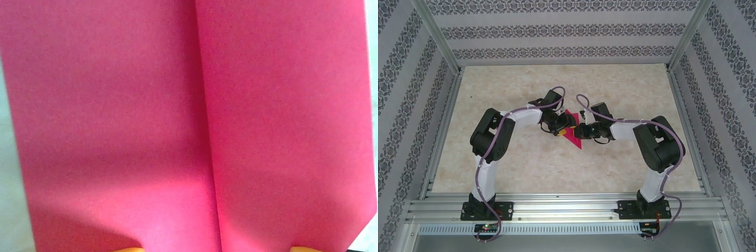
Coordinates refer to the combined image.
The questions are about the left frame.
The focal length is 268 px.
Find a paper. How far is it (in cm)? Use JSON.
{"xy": [136, 131], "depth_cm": 7.3}
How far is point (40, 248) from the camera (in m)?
0.069
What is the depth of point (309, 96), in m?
0.079
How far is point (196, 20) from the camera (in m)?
0.073
